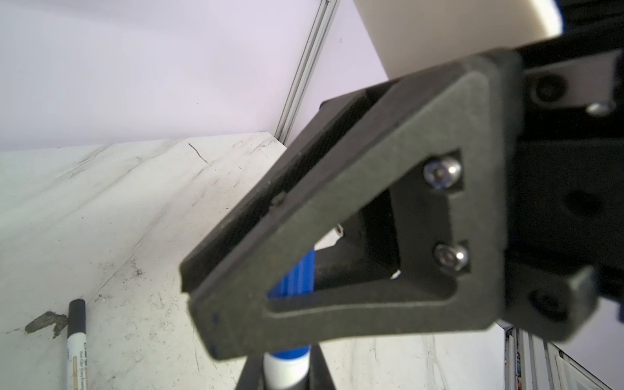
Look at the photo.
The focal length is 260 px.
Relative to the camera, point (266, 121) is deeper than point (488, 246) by 685 mm.
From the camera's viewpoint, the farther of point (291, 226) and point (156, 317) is point (156, 317).
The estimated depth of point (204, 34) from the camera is 478 mm.
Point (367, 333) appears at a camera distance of 69 mm.
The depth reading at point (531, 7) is 68 mm.
